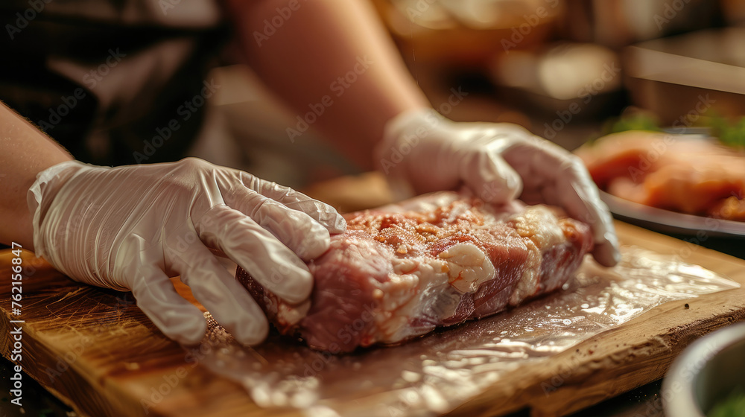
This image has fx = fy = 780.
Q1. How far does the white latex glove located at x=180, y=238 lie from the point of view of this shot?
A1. 49.1 centimeters

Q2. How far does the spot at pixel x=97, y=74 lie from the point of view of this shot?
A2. 66.8 centimeters

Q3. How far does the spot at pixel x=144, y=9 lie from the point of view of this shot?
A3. 68.4 centimeters

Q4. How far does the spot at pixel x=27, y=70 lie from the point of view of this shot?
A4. 64.0 centimeters

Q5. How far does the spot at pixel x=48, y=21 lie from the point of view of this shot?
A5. 63.6 centimeters

